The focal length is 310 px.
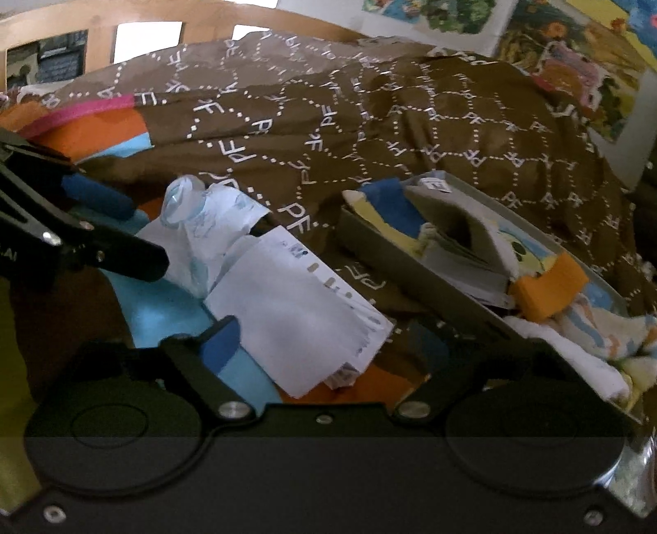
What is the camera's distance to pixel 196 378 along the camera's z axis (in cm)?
7.0

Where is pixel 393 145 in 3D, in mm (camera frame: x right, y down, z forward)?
(88, -184, 433)

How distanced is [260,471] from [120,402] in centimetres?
3.8

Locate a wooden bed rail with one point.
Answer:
(100, 41)

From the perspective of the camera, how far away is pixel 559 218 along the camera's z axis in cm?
39.8

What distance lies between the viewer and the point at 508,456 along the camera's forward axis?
4.1 centimetres

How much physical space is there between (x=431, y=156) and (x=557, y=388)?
426mm

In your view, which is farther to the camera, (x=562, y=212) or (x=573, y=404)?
(x=562, y=212)

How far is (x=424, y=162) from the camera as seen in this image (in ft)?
1.378

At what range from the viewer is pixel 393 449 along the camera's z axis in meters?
0.047

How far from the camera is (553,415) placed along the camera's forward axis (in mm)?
47

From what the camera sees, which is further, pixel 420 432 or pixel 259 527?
pixel 420 432

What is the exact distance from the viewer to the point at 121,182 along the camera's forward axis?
23.2 cm

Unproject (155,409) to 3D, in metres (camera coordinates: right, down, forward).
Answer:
(-0.039, 0.031, 0.053)

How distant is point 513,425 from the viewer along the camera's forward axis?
4.8 centimetres

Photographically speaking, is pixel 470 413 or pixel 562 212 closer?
pixel 470 413
